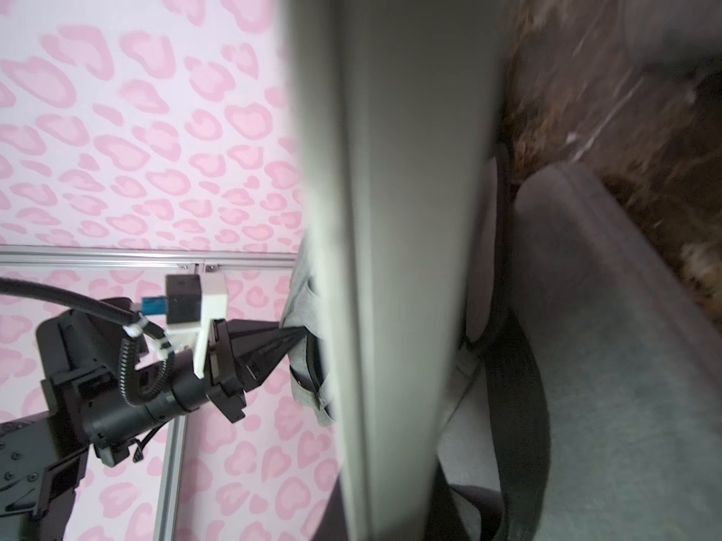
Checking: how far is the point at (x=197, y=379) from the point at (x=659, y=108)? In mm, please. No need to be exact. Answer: Roughly 403 millimetres.
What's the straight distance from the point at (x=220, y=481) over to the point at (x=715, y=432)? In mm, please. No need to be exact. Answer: Roughly 783 millimetres.
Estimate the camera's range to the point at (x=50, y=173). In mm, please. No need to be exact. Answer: Roughly 592 millimetres.
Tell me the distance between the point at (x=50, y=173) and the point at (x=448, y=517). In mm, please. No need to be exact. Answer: Roughly 808 millimetres.
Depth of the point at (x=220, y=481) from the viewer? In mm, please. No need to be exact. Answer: Roughly 659 millimetres.
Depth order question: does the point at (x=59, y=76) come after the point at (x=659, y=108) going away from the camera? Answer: Yes.
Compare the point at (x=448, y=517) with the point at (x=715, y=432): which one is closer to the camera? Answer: The point at (x=448, y=517).
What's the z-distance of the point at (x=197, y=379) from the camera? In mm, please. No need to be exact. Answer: Roughly 311 millimetres.
